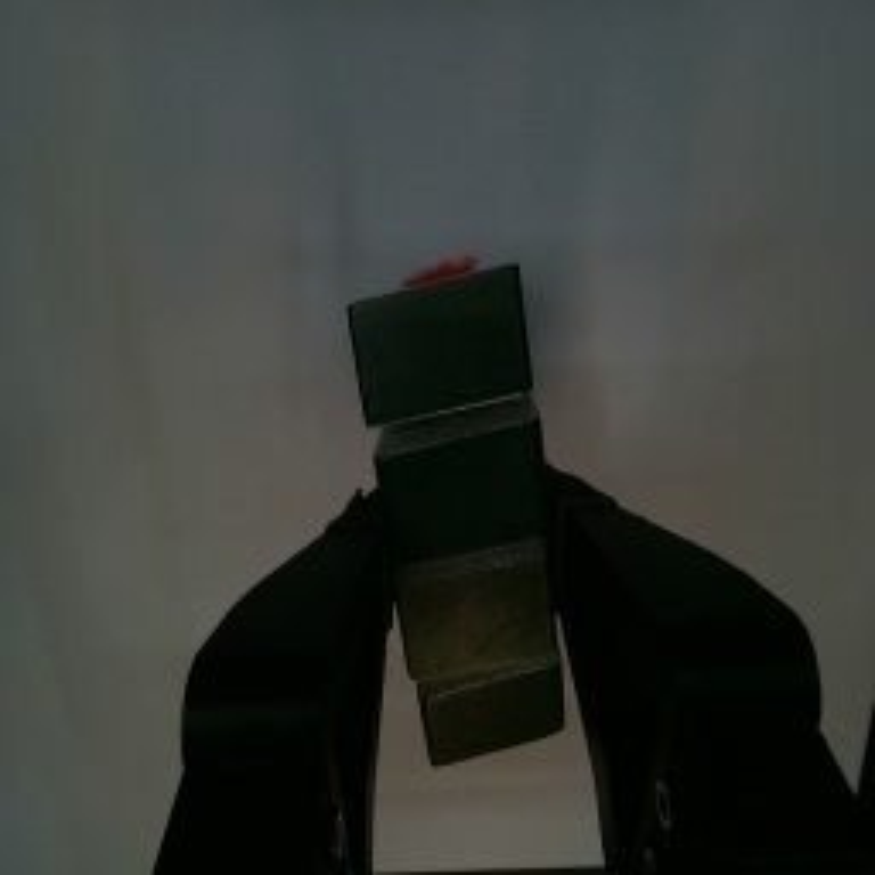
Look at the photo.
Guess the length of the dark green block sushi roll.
0.037m
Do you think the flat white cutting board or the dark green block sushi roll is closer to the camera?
The dark green block sushi roll
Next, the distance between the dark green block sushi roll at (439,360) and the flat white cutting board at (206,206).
0.099m
